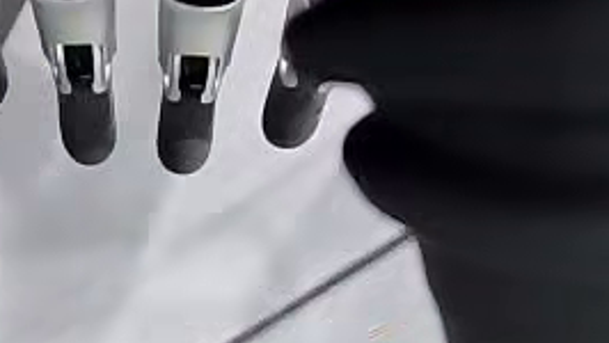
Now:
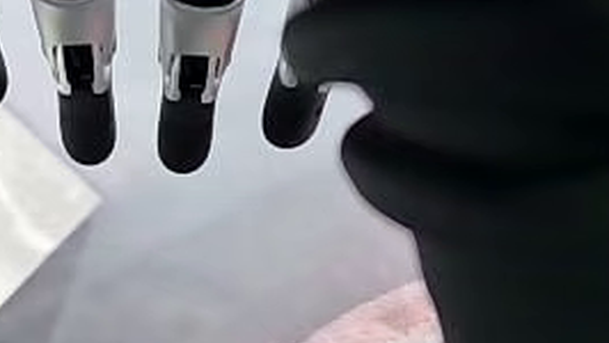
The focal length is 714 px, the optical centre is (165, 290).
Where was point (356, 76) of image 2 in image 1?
on the gripper
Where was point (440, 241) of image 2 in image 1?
on the gripper
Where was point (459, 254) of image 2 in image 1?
on the gripper
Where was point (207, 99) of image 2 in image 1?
on the gripper
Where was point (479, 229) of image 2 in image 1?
on the gripper
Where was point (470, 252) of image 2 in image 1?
on the gripper
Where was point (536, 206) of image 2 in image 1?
on the gripper
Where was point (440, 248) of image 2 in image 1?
on the gripper
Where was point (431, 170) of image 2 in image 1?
on the gripper
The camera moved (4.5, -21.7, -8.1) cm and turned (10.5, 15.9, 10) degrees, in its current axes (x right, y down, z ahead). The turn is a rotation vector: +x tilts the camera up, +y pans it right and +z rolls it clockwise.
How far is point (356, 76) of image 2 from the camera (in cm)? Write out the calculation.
In image 1: it moves with the camera, so can't triangulate
Estimated depth ≈ 7.0 cm
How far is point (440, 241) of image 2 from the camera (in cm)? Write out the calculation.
In image 1: it moves with the camera, so can't triangulate
Estimated depth ≈ 6.7 cm
